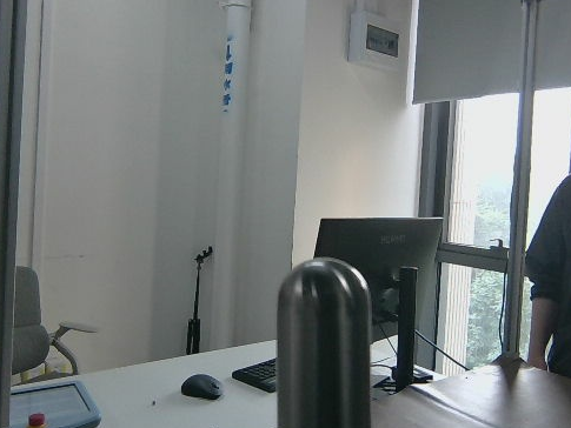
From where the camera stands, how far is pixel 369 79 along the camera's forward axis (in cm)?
284.5

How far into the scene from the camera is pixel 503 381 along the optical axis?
1234 mm

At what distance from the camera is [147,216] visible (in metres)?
2.866

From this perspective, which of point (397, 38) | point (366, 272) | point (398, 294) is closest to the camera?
point (366, 272)

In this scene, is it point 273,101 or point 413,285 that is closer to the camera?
point 413,285

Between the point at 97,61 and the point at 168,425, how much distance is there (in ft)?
6.581

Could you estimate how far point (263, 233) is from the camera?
2712mm

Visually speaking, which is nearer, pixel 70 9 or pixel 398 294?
pixel 398 294

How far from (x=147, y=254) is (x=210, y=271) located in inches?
15.16

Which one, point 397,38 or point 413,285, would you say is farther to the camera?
point 397,38

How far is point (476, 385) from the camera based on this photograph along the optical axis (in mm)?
1208

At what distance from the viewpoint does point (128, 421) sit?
116.6 centimetres

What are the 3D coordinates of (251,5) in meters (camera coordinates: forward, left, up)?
(2.758, 0.173, 1.062)

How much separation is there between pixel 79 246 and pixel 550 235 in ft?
6.721

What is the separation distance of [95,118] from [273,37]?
95.2 cm

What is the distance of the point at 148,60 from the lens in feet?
9.196

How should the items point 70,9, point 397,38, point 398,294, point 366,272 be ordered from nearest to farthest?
point 366,272, point 398,294, point 70,9, point 397,38

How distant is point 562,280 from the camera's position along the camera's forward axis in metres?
1.639

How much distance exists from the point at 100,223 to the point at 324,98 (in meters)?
1.261

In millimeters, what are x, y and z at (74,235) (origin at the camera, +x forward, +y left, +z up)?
(2628, 1009, -104)

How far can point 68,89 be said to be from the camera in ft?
8.396

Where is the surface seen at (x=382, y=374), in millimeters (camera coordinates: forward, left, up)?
(1463, -256, -426)

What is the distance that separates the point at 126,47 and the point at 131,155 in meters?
0.541
